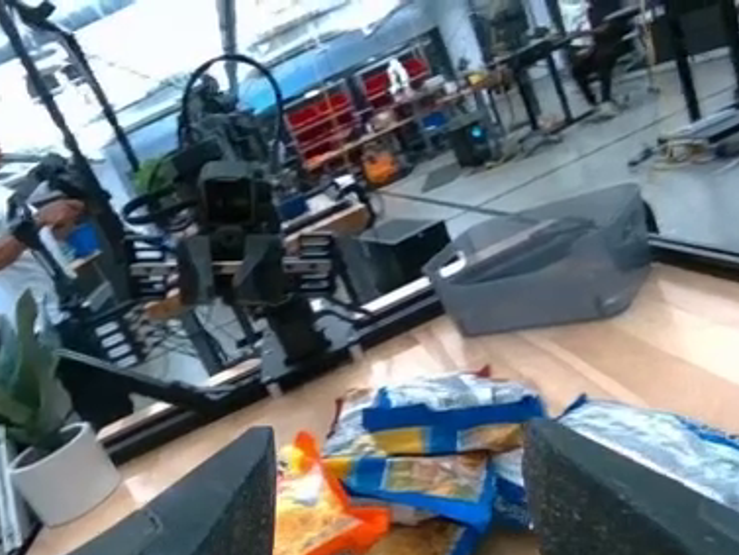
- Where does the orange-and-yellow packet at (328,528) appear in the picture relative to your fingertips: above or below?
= below
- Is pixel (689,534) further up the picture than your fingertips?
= no
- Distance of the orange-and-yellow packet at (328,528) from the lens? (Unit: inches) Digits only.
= 12.4
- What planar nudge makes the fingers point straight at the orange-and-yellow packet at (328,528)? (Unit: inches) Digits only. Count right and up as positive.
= -0.5, -5.3
